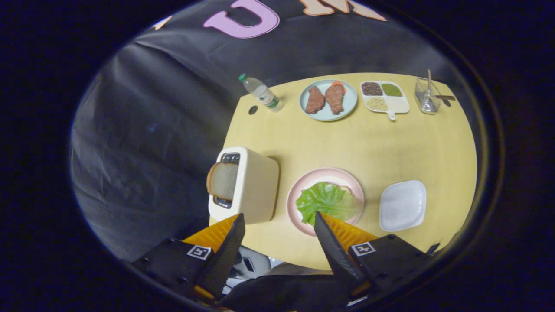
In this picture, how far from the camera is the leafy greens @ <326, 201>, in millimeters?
It's roughly 342 mm from the lens.
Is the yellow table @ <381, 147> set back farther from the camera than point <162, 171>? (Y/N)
N
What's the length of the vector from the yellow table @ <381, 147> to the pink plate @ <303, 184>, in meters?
My estimate is 0.255 m.
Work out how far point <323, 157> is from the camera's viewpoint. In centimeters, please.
I'd say 40.4 cm.
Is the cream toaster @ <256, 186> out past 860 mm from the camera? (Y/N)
N
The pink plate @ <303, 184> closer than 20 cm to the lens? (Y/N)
N
